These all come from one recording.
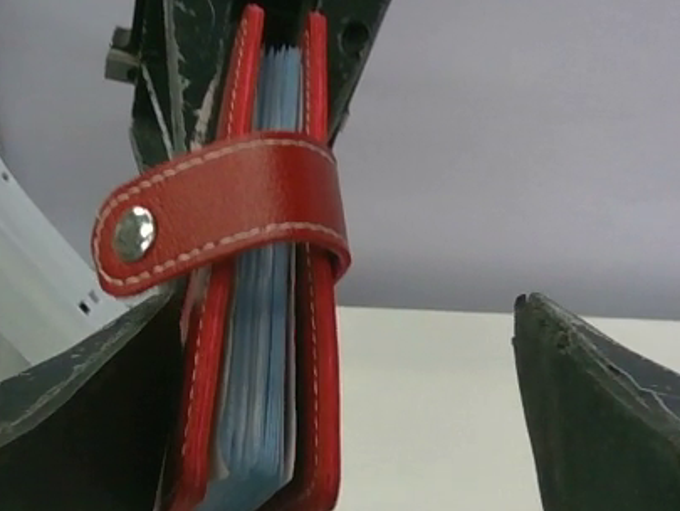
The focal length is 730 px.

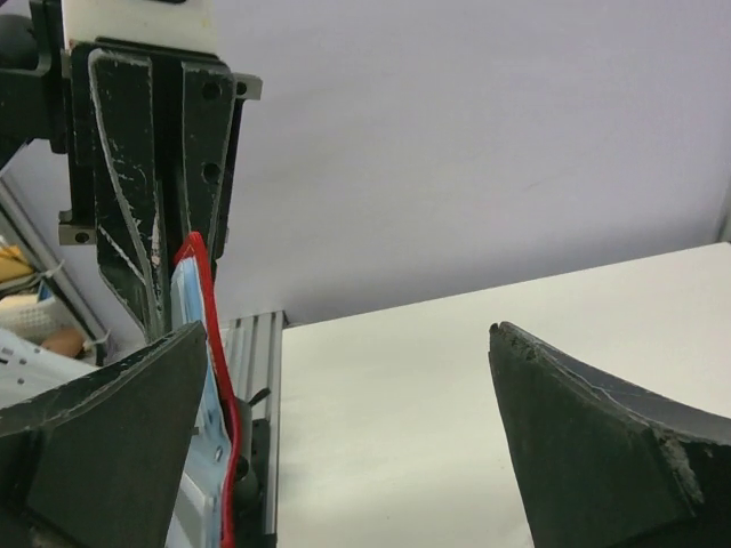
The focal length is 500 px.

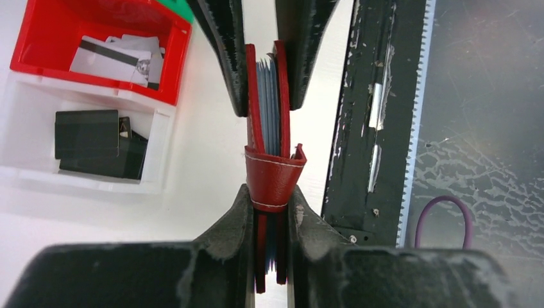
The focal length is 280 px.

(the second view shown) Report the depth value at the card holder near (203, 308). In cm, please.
16.3 cm

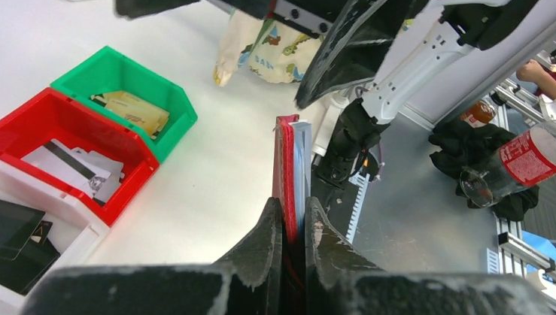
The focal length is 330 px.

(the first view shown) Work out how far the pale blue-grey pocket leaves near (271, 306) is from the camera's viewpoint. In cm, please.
12.0 cm

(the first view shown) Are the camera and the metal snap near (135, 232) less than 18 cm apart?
yep

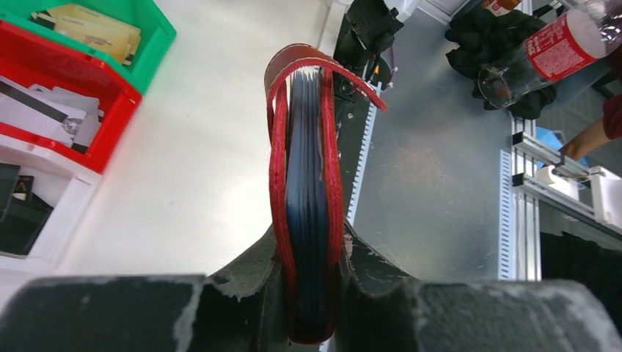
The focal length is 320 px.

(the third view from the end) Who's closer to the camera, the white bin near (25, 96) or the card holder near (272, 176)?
the card holder

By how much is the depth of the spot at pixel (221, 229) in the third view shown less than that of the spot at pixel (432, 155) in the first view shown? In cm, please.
61.7 cm

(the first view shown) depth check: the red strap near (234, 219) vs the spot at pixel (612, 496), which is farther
the red strap near (234, 219)

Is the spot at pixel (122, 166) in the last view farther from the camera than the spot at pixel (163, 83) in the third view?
yep

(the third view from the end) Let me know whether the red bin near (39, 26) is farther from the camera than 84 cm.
nope

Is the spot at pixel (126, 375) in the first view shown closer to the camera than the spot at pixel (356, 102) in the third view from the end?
yep

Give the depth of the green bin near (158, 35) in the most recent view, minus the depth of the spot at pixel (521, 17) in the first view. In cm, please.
-17.1 cm

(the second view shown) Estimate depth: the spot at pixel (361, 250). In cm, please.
75.5 cm

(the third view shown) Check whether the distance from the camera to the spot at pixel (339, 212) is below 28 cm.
nope

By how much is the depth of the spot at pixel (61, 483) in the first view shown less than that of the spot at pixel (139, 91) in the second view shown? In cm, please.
9.3 cm

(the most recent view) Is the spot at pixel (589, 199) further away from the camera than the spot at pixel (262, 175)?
yep

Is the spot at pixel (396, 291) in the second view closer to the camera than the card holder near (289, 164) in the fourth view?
nope

